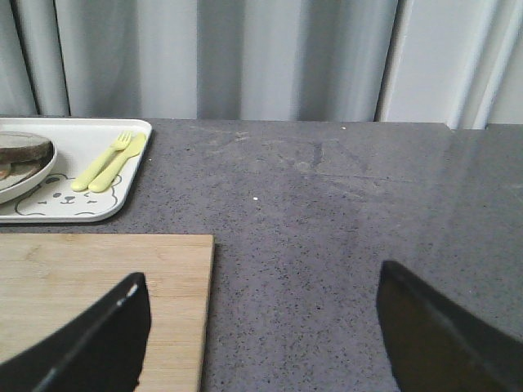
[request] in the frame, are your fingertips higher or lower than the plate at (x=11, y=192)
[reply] The fingertips are lower in the frame.
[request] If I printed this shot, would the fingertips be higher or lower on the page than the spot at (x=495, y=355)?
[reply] The fingertips are higher in the shot.
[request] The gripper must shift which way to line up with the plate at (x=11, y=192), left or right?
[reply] The lateral correction needed for the plate at (x=11, y=192) is to the left.
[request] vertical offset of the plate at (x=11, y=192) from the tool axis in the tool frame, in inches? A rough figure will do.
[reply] The TCP, moving up or down in the end effector's frame to center on the plate at (x=11, y=192), needs to go 4 in down.
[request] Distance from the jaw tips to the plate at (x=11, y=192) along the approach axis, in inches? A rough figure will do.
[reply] Projected onto the approach axis, the distance from the fingertips to the plate at (x=11, y=192) comes to 13 in.
